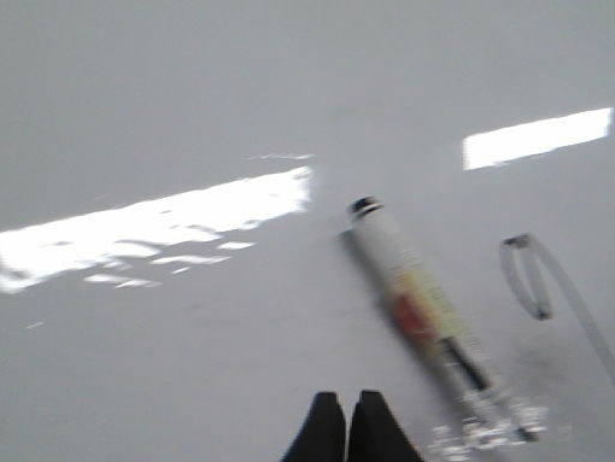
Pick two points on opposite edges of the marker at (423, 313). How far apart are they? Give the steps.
Physical size: about 13.3 cm
Endpoints: (350, 207), (499, 422)
Apparent size = sqrt((499 - 350)^2 + (422 - 207)^2) = 262 px
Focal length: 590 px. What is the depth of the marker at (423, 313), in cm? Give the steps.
Distance = focal length * physical size / apparent size = 590 * 13.3 / 262 = 30.0 cm
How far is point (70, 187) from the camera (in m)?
0.253
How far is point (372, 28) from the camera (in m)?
0.382
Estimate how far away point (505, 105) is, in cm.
41.3
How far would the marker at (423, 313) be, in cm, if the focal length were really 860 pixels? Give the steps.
Distance = focal length * physical size / apparent size = 860 * 13.3 / 262 = 43.7 cm
